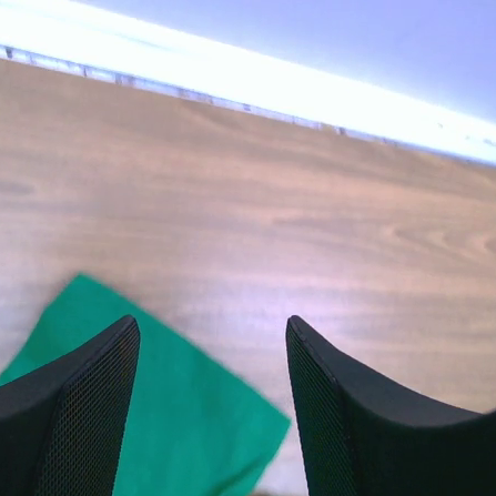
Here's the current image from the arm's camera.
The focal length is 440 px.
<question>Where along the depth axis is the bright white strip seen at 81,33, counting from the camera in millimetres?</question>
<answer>258</answer>
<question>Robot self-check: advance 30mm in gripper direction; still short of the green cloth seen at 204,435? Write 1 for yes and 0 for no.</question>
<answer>0</answer>
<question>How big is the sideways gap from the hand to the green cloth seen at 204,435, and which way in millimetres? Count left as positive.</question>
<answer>+8</answer>
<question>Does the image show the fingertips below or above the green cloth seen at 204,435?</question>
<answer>above</answer>
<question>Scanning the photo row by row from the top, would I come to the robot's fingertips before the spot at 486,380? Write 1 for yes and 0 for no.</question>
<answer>1</answer>
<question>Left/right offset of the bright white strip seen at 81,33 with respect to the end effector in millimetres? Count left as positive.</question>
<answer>+81</answer>
